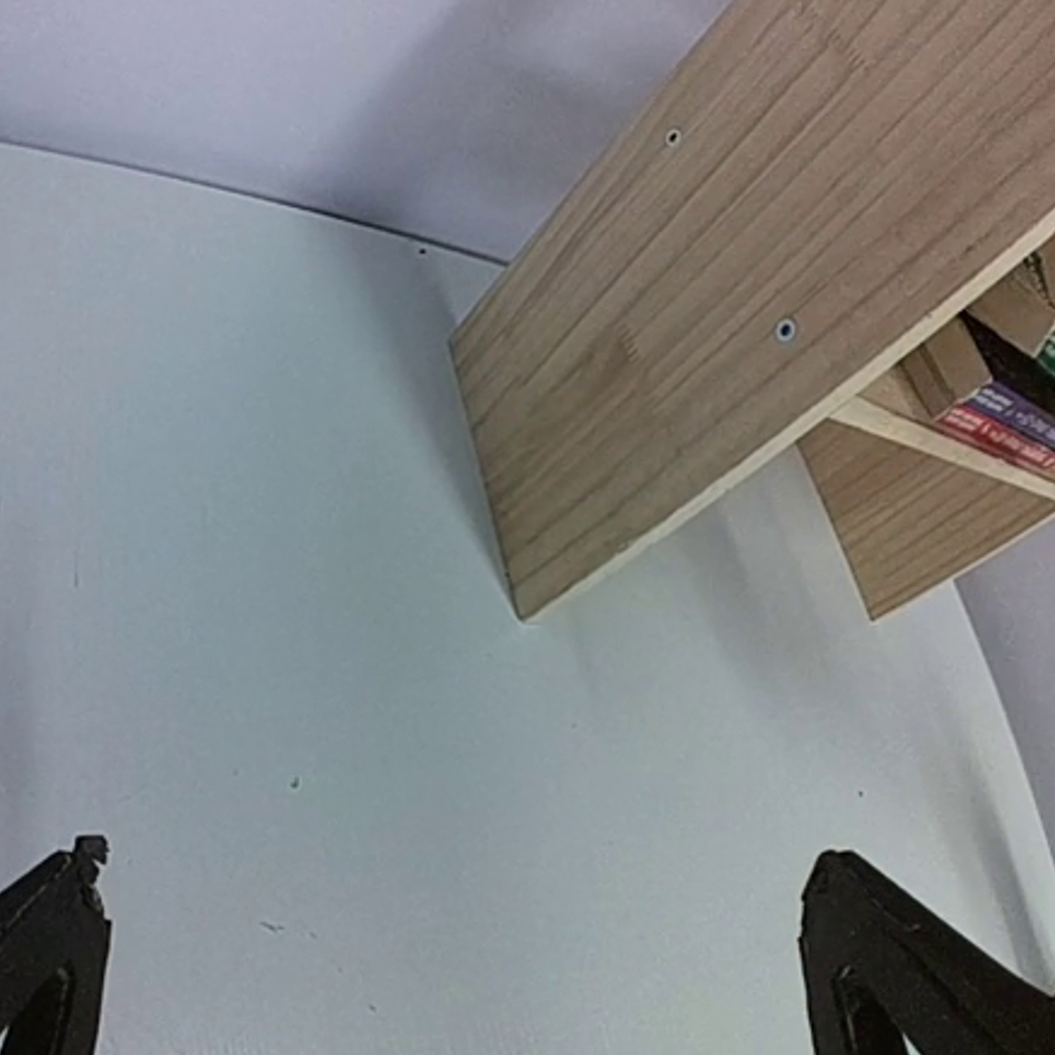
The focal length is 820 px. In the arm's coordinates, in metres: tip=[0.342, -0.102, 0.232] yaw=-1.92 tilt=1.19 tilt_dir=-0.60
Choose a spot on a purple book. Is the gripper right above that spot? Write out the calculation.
Purple book: pixel (995, 399)
Where the gripper would land: (126, 974)
Gap right in the image ~ 0.284 m
Gap up in the image ~ 0.227 m
Image right, in the arm's axes = (cos(yaw), sin(yaw)) = (cos(-1.92), sin(-1.92)) = (-0.342, -0.940)
Image up, in the arm's axes = (-sin(yaw), cos(yaw)) = (0.940, -0.342)
Move = gap right * image right + gap up * image up = 0.284 * (-0.342, -0.940) + 0.227 * (0.940, -0.342) = (0.116, -0.345) m
New position = tip + move = (0.342, -0.102) + (0.116, -0.345) = (0.458, -0.447) m
Length of the move = sqrt(0.116**2 + (-0.345)**2) = 0.364 m
Lined up (within 0.02 m)? 0.364 >= 0.02, so no
